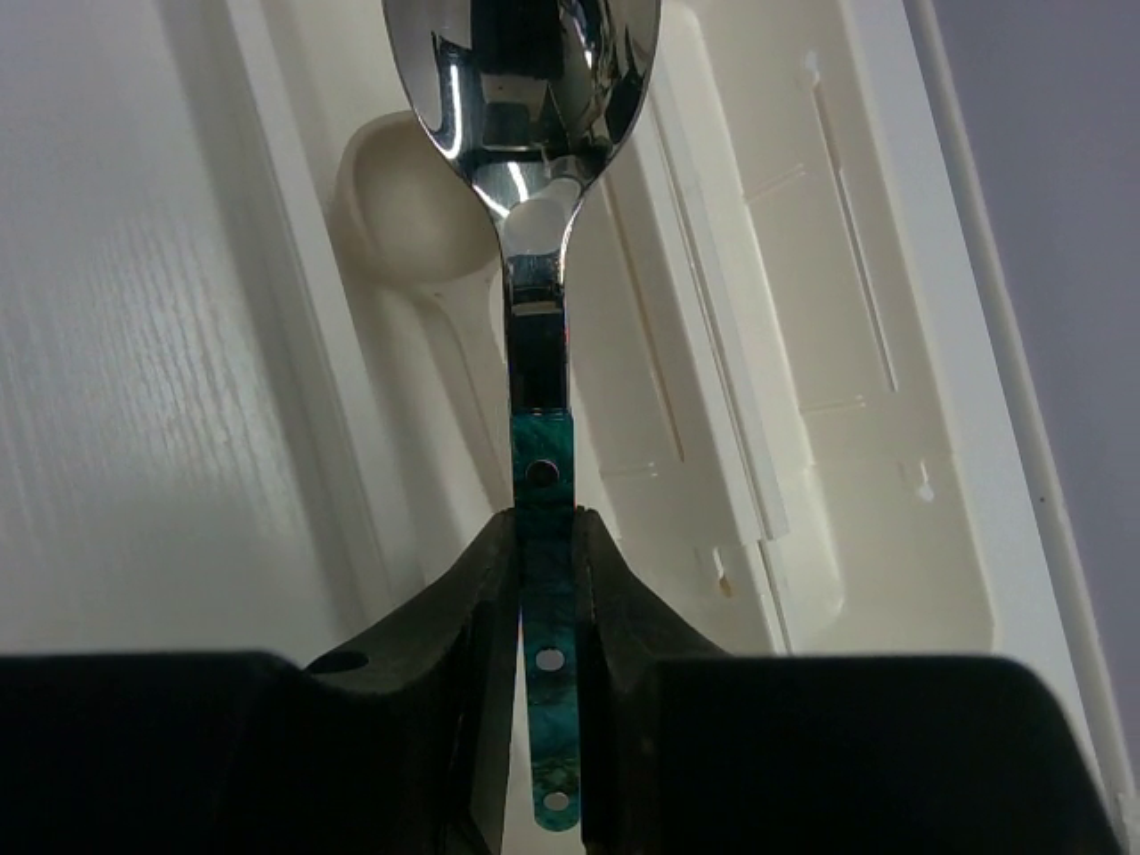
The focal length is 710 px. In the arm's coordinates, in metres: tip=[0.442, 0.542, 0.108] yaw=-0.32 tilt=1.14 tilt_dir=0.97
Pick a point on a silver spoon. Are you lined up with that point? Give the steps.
Silver spoon: pixel (524, 89)
Where the gripper would land if lowered straight down: (442, 535)
Offset right in the picture ≈ -0.023 m (measured parallel to the ground, though from here the point appears right of the landing spot)
Offset up in the picture ≈ 0.072 m
Picture right, in the arm's axes = (cos(yaw), sin(yaw)) = (cos(-0.32), sin(-0.32)) = (0.949, -0.315)
Picture up, in the arm's axes = (-sin(yaw), cos(yaw)) = (0.315, 0.949)
Move = offset right · picture right + offset up · picture up = -0.023 · (0.949, -0.315) + 0.072 · (0.315, 0.949) = (0.001, 0.076) m
Goal = tip + move = (0.442, 0.542) + (0.001, 0.076) = (0.443, 0.618) m
Distance to move = √(0.001² + 0.076²) = 0.076 m
Lined up (within 0.02 m)? 0.076 ≥ 0.02, so no
